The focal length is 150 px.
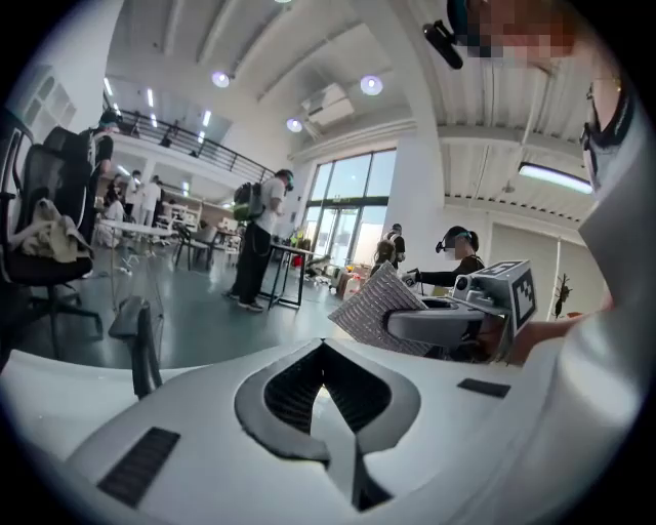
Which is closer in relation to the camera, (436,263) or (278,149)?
(436,263)

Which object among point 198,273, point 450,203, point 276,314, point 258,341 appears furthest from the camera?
point 450,203

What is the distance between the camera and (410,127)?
308.8cm

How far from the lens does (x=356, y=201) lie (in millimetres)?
4431

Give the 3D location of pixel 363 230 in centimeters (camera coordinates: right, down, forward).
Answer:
(108.9, -81.1, 418.2)

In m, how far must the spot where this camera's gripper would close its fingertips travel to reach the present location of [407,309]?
0.081

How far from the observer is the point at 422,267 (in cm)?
286.1

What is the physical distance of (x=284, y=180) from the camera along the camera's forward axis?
1.603m

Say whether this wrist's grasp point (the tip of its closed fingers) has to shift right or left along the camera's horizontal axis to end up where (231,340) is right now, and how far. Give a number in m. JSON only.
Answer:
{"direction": "left", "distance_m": 0.701}

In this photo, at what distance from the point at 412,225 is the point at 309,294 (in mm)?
2659

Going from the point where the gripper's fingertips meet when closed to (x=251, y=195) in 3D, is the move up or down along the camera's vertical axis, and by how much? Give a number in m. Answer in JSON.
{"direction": "up", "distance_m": 0.693}

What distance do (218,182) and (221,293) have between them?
14.820 ft

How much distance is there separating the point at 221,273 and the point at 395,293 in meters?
3.006

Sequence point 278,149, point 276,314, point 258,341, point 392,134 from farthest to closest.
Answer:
point 278,149 > point 392,134 > point 276,314 > point 258,341

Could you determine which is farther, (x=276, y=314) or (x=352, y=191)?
(x=352, y=191)

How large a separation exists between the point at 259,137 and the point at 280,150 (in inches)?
37.85

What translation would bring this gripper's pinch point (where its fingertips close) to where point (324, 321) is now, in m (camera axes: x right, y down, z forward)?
(-0.005, 0.705, 1.696)

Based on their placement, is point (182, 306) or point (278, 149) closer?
point (182, 306)

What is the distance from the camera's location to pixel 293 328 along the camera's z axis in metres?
1.447

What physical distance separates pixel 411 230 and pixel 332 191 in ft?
10.108

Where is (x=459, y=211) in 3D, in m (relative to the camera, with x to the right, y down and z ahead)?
(2.792, -0.982, 2.512)

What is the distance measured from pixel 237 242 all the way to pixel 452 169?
157.64 inches

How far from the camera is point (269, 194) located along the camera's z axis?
4.879 feet

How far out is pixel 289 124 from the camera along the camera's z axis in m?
4.244

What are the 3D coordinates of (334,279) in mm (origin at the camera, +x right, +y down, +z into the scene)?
(240, 461, 3512)

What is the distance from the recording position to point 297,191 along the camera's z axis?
5846mm

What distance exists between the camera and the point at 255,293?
5.429ft
